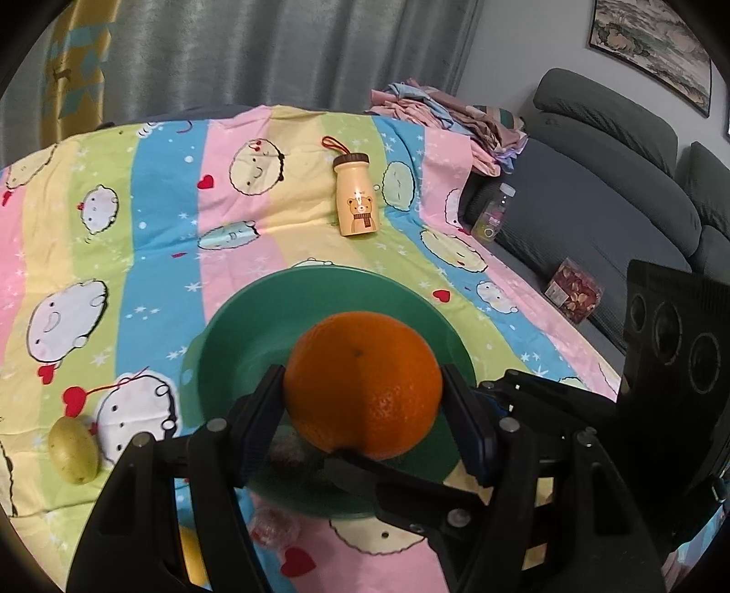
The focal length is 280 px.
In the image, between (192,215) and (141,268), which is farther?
(192,215)

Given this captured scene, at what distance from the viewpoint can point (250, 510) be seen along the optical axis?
0.154 m

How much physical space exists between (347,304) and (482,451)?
0.708ft

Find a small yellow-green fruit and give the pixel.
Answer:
(73,449)

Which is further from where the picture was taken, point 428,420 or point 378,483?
point 428,420

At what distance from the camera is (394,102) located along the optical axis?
59.4 centimetres

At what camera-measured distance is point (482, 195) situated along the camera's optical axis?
70.8 cm

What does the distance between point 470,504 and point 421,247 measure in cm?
47.9

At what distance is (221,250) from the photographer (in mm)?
378

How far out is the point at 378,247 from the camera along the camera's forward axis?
1.530 ft

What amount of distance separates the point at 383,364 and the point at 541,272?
0.673 metres

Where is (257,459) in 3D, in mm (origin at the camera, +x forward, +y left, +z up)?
(72, 34, -50)

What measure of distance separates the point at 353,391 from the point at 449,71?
1.443m

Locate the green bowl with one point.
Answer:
[237, 329]

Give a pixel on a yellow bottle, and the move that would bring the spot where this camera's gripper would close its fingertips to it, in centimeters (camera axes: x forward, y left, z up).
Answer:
(356, 196), offset (30.4, 1.6, 20.0)

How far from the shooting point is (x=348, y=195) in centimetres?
43.5

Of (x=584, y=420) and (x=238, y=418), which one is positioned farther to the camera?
(x=584, y=420)

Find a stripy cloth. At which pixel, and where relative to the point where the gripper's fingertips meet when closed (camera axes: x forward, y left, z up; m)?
(151,219), offset (0.198, 0.336, 0.158)

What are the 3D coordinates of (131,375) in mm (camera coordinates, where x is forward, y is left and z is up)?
(201, 240, -79)

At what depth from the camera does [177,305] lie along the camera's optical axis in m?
0.282

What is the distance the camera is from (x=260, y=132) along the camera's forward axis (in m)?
0.359
